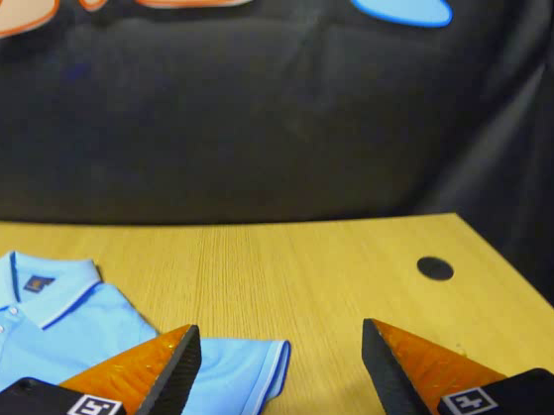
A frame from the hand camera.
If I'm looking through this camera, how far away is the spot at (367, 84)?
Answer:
around 375 millimetres
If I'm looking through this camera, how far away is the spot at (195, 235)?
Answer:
around 427 millimetres
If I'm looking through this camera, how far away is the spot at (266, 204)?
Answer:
around 451 millimetres
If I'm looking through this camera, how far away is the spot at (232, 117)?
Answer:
around 365 millimetres
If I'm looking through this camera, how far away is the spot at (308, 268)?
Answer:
around 378 millimetres
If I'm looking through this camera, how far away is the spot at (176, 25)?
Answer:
around 287 millimetres
